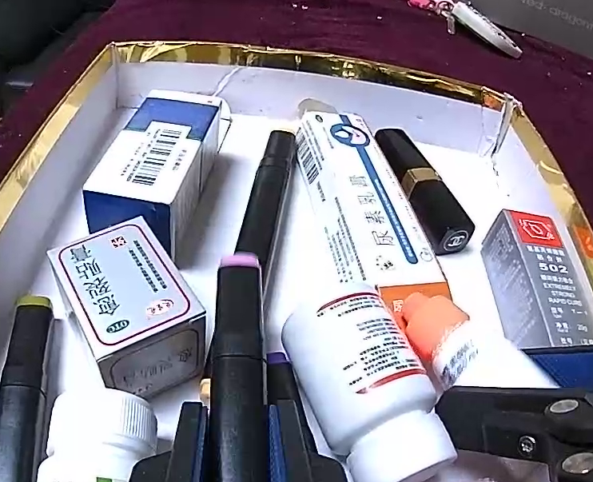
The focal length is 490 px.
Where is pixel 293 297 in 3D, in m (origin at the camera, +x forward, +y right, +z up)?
(0.184, -0.001, -0.021)

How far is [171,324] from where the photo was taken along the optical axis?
12.8 centimetres

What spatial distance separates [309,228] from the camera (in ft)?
0.697

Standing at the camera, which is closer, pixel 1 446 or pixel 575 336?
pixel 1 446

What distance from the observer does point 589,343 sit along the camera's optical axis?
0.154 metres

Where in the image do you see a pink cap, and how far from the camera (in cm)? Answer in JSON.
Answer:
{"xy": [234, 345], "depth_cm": 12.4}

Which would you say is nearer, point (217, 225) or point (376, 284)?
point (376, 284)

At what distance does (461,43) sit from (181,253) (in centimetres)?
36.2

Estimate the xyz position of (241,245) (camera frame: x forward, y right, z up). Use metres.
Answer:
(0.180, -0.020, -0.002)

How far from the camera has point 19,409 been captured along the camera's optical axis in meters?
0.121

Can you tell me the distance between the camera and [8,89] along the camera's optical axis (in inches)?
38.52

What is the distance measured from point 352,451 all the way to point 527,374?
0.055m

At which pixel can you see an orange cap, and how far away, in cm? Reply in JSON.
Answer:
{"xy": [429, 325], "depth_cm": 15.4}

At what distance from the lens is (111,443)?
0.105 meters

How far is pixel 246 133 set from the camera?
25.5 cm

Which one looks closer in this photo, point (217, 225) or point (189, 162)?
point (189, 162)

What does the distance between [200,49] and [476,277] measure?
17.9 centimetres

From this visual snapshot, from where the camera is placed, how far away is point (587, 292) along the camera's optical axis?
171 mm

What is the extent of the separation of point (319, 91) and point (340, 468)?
211 millimetres
